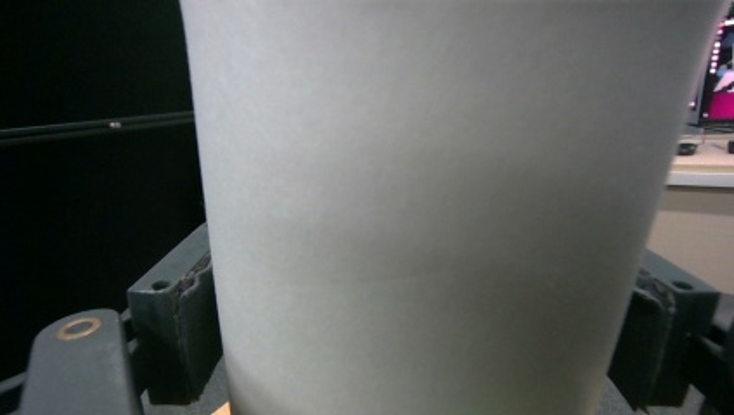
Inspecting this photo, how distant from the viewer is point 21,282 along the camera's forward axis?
1035mm

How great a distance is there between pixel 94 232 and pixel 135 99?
1.406ft

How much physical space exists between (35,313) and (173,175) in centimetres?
55.3

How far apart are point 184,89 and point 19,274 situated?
715 mm

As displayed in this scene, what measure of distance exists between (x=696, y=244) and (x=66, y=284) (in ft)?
6.427

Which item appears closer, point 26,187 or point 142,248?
point 26,187

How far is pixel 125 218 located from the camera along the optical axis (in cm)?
120.6

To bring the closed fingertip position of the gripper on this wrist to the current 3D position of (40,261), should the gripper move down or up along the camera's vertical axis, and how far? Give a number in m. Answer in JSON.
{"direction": "down", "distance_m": 0.149}

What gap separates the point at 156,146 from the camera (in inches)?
48.62

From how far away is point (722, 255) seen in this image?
1.162m

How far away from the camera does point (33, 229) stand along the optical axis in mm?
1032

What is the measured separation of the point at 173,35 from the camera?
3.972 ft

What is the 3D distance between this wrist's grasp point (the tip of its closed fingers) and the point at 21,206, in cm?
129.0

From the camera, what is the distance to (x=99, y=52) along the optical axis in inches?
41.88

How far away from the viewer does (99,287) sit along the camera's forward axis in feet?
3.881

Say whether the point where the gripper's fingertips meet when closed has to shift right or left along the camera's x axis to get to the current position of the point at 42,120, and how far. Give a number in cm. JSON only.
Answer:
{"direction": "left", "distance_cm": 86.9}

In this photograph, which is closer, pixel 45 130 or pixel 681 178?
pixel 45 130

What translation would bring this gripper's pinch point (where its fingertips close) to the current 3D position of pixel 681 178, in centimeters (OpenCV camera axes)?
(96.8, -9.4, 104.5)

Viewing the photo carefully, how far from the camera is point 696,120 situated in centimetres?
150.7

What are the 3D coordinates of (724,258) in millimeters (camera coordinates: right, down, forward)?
(1114, 160, 1163)

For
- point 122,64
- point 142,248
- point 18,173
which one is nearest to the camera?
point 18,173

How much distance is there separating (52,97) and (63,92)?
2.8 centimetres

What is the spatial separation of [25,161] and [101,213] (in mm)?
232

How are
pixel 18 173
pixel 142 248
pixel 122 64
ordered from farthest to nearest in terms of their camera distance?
pixel 142 248
pixel 122 64
pixel 18 173

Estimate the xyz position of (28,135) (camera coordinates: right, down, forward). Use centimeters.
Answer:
(-87.6, -18.5, 96.9)

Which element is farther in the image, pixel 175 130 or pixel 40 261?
pixel 175 130

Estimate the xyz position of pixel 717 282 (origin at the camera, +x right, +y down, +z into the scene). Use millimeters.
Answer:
(1120, 242, 1193)
